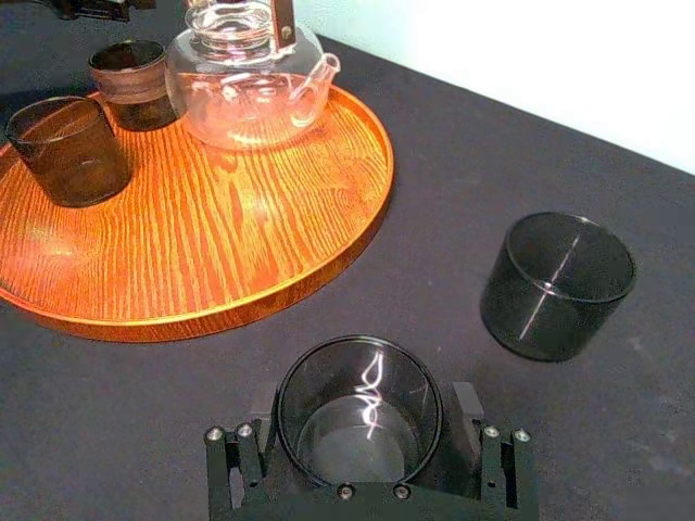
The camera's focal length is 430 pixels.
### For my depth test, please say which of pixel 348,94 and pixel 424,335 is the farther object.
Comparing how far pixel 348,94 and pixel 424,335 are from the camera, the farther is pixel 348,94.

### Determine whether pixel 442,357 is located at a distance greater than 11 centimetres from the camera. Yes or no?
yes

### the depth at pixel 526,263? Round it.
Looking through the camera, pixel 526,263 is about 28 centimetres away.

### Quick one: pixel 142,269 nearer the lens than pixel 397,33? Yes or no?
yes

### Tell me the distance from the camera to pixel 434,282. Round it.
Judging by eye, pixel 434,282 is 29 centimetres from the camera.

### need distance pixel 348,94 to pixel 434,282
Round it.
Taking depth into account, pixel 348,94 and pixel 434,282 are 23 centimetres apart.

